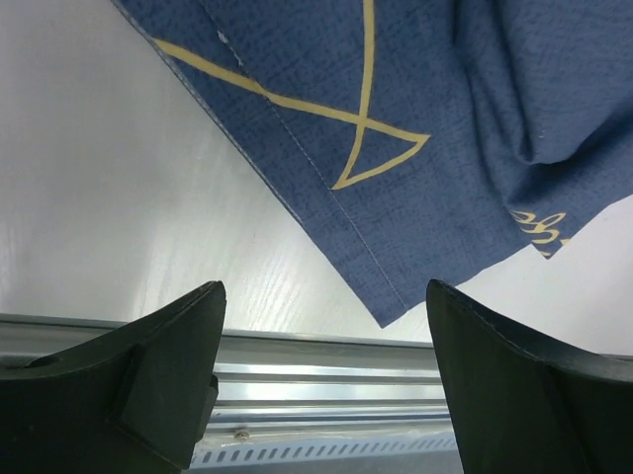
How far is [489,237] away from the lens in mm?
221

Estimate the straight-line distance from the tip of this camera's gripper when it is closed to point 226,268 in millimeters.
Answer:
65

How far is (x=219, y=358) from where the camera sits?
0.770 feet

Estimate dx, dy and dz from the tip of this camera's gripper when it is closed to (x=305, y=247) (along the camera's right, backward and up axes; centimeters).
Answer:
(-0.9, -4.7, 1.4)

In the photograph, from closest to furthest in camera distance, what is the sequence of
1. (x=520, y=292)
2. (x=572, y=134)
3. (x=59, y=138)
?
(x=59, y=138) → (x=572, y=134) → (x=520, y=292)

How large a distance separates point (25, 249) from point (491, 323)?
180mm

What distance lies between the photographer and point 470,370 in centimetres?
10.1

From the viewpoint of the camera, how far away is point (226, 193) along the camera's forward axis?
167mm

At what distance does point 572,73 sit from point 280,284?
0.522 ft

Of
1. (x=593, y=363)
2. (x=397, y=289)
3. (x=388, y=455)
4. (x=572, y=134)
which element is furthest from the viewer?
(x=388, y=455)

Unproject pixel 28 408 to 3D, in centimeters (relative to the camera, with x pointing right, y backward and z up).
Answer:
(-4.0, -5.2, -2.3)

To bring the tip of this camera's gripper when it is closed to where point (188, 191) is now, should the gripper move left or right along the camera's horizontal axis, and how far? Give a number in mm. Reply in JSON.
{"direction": "left", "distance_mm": 57}

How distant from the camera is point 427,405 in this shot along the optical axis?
0.339 m

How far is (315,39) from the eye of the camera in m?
0.137

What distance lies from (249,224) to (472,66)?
0.377ft

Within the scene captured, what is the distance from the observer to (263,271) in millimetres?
199

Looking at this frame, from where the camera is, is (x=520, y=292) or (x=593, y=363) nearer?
(x=593, y=363)

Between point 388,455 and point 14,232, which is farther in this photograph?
point 388,455

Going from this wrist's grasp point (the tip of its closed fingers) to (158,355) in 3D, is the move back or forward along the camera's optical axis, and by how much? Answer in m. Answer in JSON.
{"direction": "back", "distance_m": 0.059}

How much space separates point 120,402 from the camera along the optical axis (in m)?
0.074

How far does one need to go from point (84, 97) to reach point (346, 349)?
20.8 centimetres

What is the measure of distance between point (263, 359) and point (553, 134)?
0.656ft

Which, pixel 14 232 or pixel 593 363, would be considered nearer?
pixel 593 363

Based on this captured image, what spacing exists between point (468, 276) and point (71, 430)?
0.717 feet

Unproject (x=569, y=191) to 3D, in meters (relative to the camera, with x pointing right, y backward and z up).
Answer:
(0.121, -0.186, 0.023)

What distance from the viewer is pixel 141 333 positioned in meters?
0.092

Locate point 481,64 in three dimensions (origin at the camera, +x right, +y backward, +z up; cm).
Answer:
(6.1, -14.5, 6.6)
